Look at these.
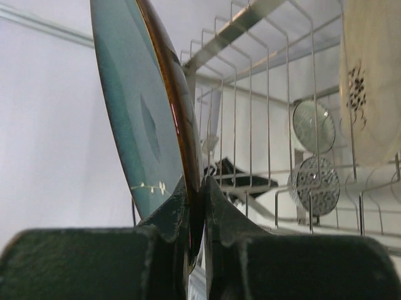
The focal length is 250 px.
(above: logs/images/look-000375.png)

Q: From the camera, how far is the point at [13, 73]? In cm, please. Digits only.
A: 66.3
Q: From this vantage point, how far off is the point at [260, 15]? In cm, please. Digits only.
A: 29.4
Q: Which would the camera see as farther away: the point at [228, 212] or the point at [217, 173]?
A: point at [217, 173]
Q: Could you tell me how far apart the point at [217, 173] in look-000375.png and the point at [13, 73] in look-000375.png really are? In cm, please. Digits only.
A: 62.7
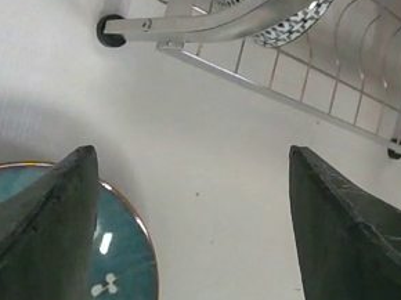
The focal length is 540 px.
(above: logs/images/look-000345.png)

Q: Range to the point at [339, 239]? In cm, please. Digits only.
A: 9.7
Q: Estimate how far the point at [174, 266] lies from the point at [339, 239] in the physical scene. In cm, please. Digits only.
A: 36.7
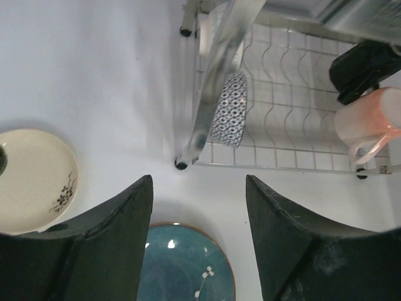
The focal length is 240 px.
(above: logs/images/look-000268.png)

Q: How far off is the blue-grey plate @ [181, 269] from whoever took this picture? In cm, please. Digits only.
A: 38.2
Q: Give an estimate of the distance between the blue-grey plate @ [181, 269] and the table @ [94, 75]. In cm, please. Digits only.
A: 35.8
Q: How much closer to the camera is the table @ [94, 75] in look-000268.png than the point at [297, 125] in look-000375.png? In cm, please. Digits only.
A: 8.3
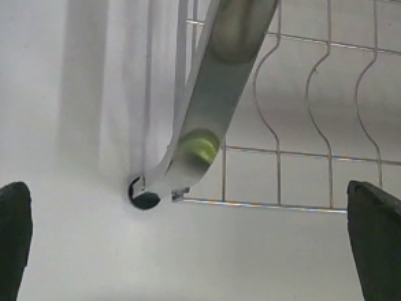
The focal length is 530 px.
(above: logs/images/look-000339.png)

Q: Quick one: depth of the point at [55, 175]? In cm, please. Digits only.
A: 36.4
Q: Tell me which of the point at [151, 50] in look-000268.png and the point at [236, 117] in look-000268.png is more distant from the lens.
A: point at [151, 50] in look-000268.png
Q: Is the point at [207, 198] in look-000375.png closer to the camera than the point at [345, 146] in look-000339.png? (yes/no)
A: yes
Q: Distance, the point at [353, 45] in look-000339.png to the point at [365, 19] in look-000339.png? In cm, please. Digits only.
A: 3.1
